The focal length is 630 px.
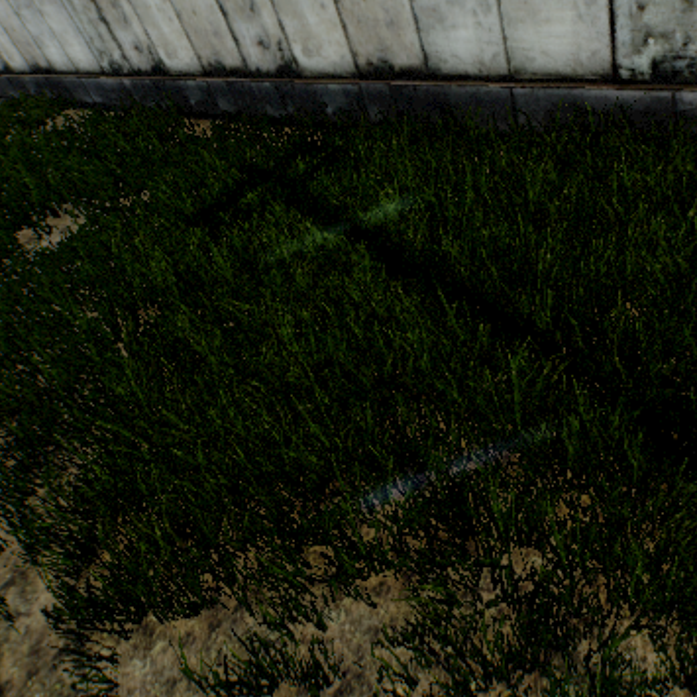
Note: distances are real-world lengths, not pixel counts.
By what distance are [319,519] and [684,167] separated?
4.43m

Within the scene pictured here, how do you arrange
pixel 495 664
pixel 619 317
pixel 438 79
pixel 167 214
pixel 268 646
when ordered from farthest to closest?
pixel 167 214 → pixel 438 79 → pixel 619 317 → pixel 268 646 → pixel 495 664

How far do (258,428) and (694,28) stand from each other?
527 cm

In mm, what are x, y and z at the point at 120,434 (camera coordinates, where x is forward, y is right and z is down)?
(5900, -2046, 774)

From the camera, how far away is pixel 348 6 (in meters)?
7.85

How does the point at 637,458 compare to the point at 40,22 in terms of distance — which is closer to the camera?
the point at 637,458

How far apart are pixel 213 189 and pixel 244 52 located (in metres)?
2.54

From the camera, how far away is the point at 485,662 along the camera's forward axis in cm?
353

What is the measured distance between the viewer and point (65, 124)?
13.6 m

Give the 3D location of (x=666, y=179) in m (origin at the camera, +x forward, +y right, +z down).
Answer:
(5.81, 3.08, -1.63)

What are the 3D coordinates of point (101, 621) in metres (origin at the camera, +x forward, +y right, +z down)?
(4.74, -1.77, 1.96)

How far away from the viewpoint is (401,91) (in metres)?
8.21

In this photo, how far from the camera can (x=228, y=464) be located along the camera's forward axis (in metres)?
5.06

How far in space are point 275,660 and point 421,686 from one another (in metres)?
0.91

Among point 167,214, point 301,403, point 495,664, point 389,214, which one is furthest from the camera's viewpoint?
point 167,214

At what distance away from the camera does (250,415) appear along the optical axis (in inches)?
208

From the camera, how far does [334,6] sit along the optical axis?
800cm

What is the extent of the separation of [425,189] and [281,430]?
3192mm

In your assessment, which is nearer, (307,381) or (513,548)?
(513,548)

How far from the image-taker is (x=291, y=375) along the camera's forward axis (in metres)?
5.43

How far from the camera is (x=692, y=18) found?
5.35 m

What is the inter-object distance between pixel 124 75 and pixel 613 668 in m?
13.4

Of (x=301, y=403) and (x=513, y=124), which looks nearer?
(x=301, y=403)
